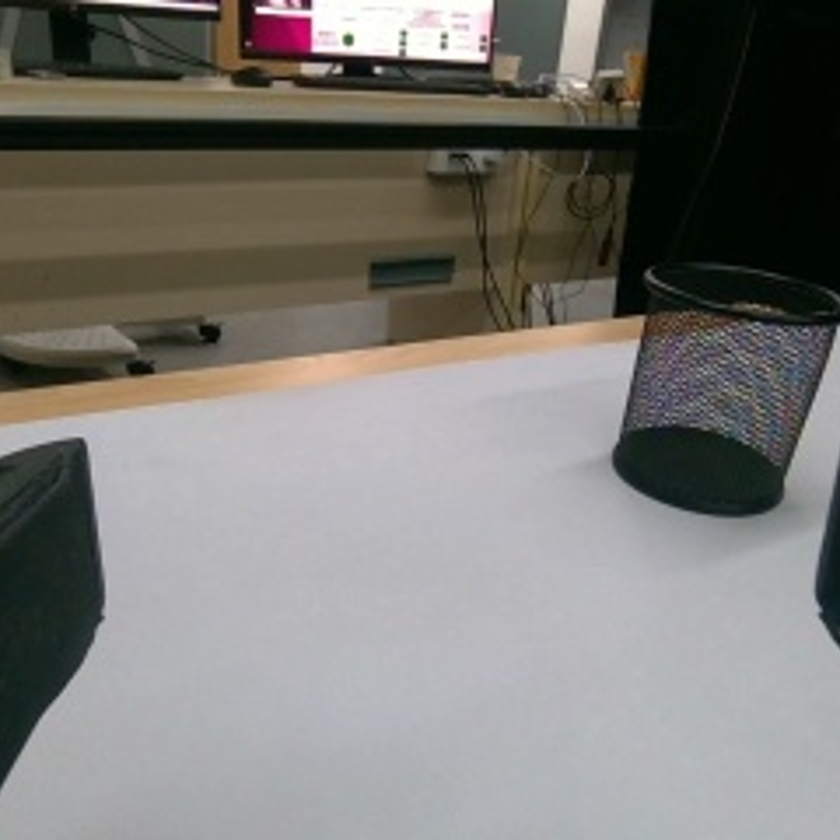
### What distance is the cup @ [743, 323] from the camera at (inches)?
12 in from the camera.

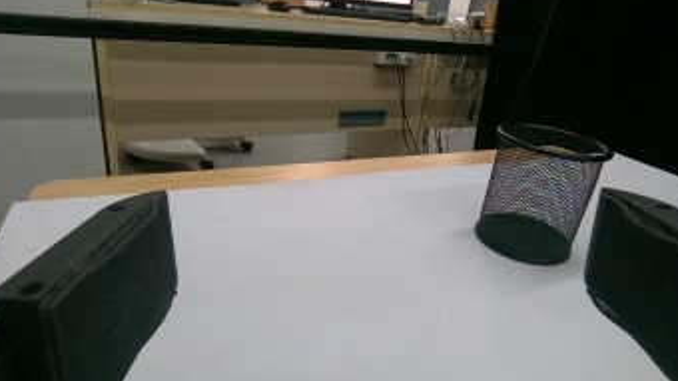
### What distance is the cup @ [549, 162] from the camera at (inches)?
13 in from the camera.

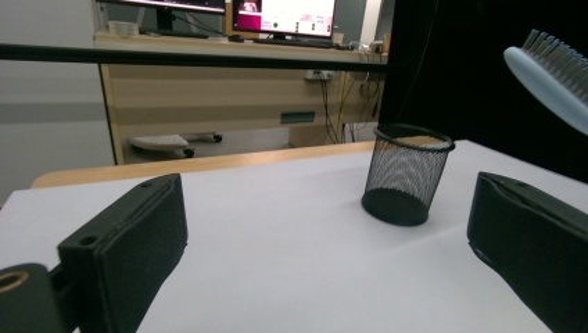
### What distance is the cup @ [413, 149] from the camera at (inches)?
12 in from the camera.

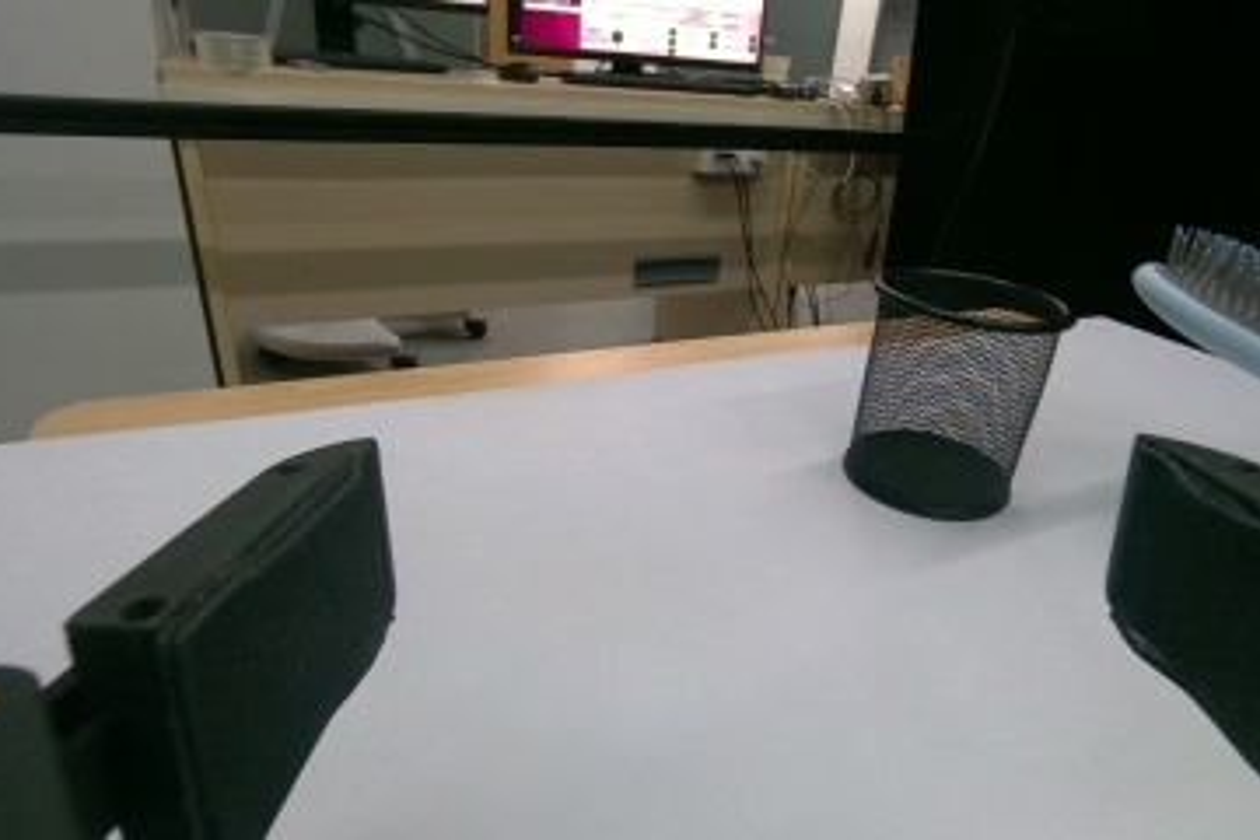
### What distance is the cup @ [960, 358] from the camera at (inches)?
13 in from the camera.

